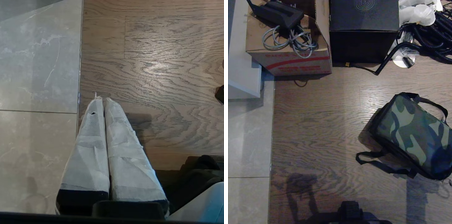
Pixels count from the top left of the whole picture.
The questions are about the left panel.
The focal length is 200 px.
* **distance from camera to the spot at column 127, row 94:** 0.611m
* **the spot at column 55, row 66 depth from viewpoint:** 0.587m
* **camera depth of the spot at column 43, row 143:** 0.577m
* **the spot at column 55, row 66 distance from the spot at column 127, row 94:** 0.233m
